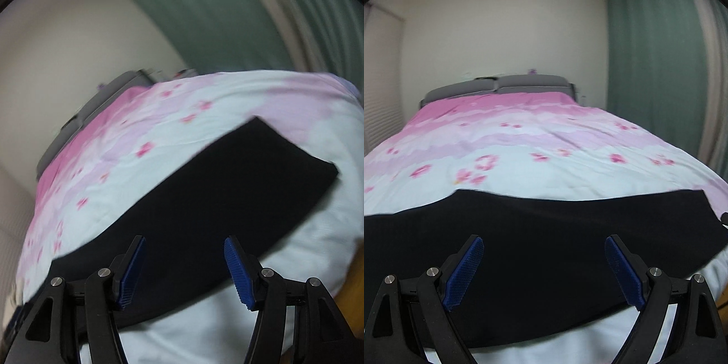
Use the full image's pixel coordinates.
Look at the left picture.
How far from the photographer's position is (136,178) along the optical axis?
15.25 inches

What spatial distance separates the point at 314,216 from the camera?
0.153 m

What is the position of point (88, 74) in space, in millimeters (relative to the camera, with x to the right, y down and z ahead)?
(-1206, -1416, 1673)

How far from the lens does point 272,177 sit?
0.202 meters

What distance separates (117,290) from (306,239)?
18.5 cm

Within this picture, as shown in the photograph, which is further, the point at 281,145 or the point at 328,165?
the point at 281,145

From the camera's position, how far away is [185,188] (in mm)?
268

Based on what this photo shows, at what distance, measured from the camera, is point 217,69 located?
1.579 m

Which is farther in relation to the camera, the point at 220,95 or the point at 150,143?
the point at 150,143

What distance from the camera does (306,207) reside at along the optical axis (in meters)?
0.159

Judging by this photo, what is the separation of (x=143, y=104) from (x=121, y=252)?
0.771 metres

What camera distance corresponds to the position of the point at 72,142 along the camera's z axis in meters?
1.444

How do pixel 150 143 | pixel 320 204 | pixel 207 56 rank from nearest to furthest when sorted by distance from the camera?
pixel 320 204 → pixel 150 143 → pixel 207 56

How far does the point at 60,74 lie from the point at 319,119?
2.595 meters

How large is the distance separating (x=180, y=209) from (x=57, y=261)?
0.397 meters

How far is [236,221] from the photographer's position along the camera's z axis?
19.3cm

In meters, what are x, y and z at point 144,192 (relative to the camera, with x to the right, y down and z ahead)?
(-0.073, 0.021, 0.329)
